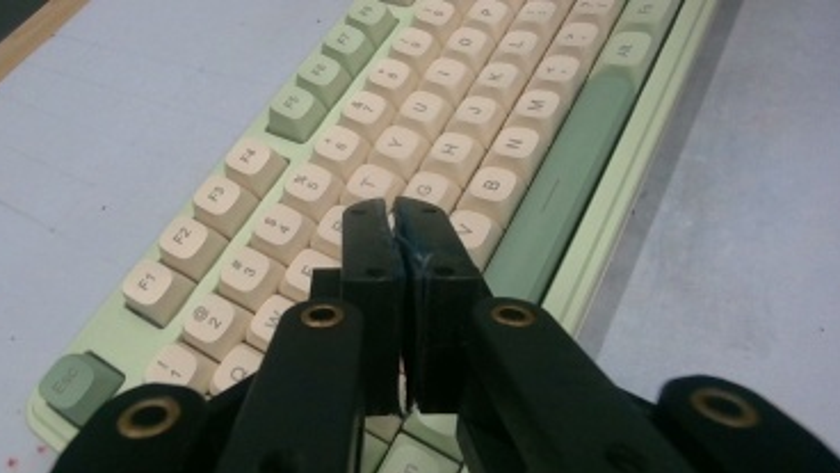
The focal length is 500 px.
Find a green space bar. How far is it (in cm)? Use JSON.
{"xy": [526, 259], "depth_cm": 14.6}
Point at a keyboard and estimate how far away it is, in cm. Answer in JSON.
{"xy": [482, 108], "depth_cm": 17.5}
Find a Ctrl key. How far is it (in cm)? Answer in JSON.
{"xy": [83, 382], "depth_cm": 14.8}
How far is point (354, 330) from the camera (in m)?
0.07
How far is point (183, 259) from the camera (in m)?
0.16
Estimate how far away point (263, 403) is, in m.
0.06
